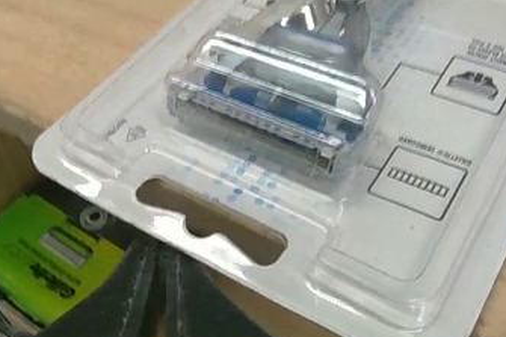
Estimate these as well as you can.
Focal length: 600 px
What forward advance puts the fingertips level with the shelf board at (x=5, y=6) (cm)?
I'd say 9 cm.
Sideways adjustment for the blue-card blister pack at (x=360, y=97) (cm)?
It's 4 cm to the right.
hmm, the shelf board at (x=5, y=6)... left of my hand or right?
Confirmed: left.
